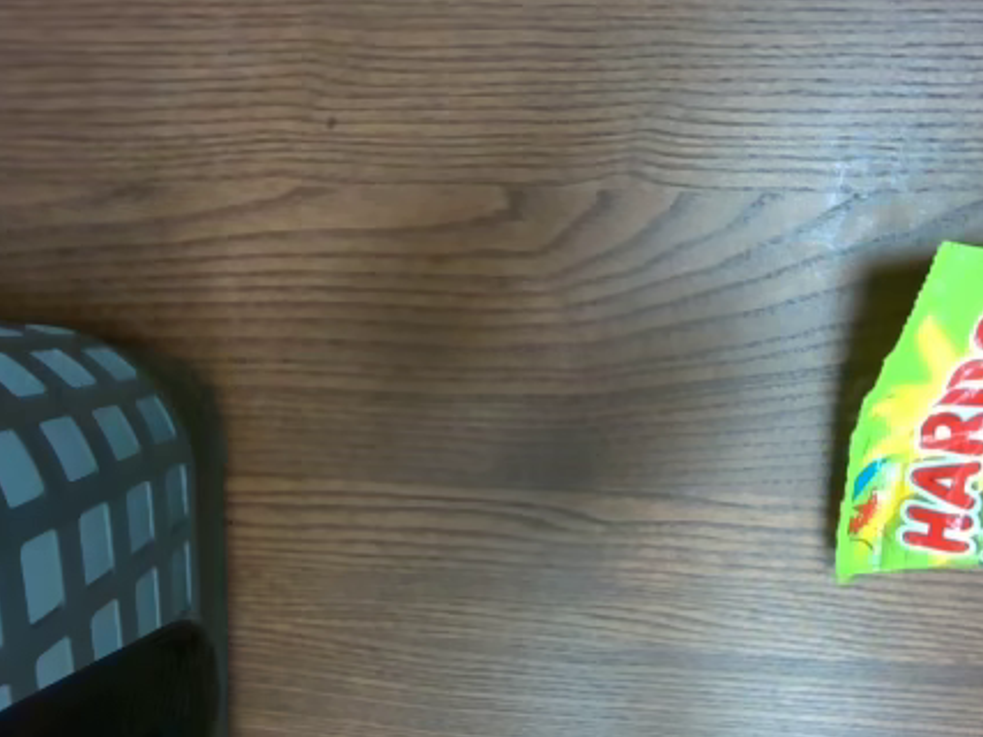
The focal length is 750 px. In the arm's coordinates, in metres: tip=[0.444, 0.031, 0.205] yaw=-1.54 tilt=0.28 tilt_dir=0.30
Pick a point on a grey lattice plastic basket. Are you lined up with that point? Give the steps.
Grey lattice plastic basket: pixel (31, 535)
Where the gripper would land: (635, 389)
Offset right in the picture: about -0.156 m
Offset up in the picture: about -0.022 m
Picture right, in the arm's axes = (cos(yaw), sin(yaw)) = (cos(-1.54), sin(-1.54)) = (0.031, -1.000)
Picture up, in the arm's axes = (-sin(yaw), cos(yaw)) = (1.000, 0.031)
Move = offset right * picture right + offset up * picture up = -0.156 * (0.031, -1.000) + (-0.022) * (1.000, 0.031) = (-0.027, 0.155) m
New position = tip + move = (0.444, 0.031) + (-0.027, 0.155) = (0.417, 0.186) m
Distance to move = sqrt((-0.027)^2 + 0.155^2) = 0.157 m
Lined up (within 0.02 m)? 0.157 >= 0.02, so no
